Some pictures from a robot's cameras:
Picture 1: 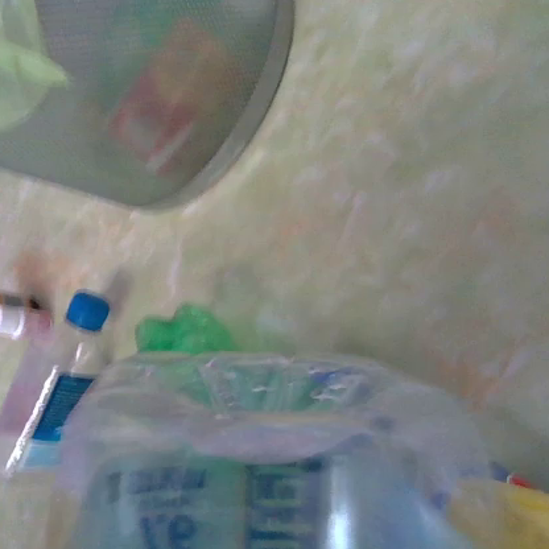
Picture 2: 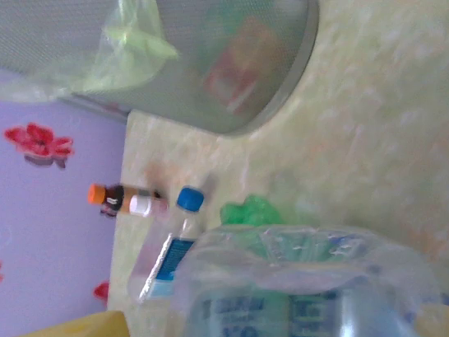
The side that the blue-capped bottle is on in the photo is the left.
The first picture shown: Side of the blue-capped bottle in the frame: left.
